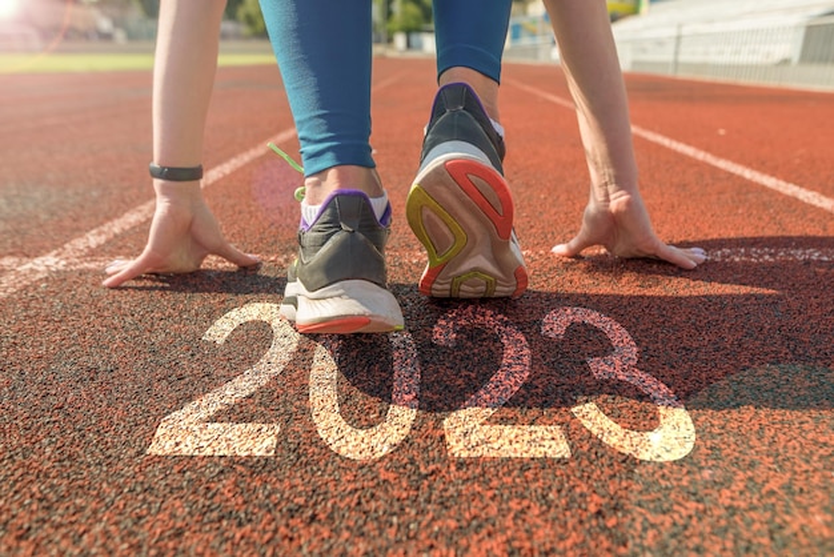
| the running shoe at (464, 204) physical width | 4.3 inches. |
| longest extent of the wristband at (176, 172) | 2.5 inches. |
| estimated depth of the shoelace at (293, 165) | 36.4 inches. |
